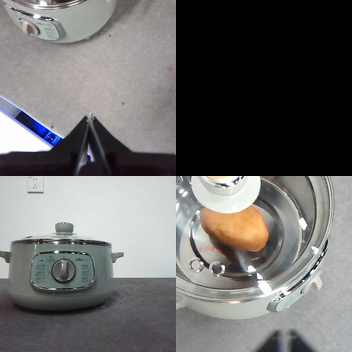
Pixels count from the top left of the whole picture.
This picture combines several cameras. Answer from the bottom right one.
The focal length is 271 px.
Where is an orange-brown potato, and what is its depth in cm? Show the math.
Pixel: (235, 228)
Endpoints: (204, 230), (266, 228)
Apparent span = sqrt((266 - 204)^2 + (230 - 228)^2) = 62 px
Physical span: about 8.4 cm
Depth = focal length * physical span / apparent span = 271 * 8.4 / 62 = 36.7 cm
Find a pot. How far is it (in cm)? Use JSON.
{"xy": [286, 297], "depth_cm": 32.2}
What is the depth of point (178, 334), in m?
0.41
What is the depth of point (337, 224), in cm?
46.7
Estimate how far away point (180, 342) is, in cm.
40.6
